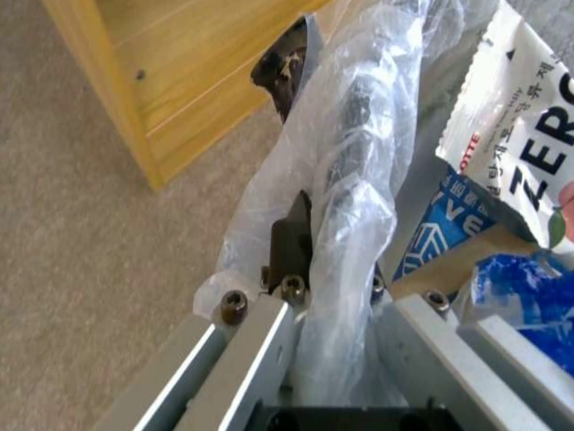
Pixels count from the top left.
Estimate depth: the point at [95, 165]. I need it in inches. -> 16.2 inches
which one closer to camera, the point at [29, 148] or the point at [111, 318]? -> The point at [111, 318]
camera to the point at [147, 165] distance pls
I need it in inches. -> 14.6 inches
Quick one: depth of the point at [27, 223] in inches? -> 14.7 inches
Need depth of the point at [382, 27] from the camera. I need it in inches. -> 4.9 inches
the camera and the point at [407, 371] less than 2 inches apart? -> No
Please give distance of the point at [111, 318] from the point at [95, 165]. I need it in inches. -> 6.7 inches
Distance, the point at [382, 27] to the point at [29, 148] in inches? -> 19.6 inches
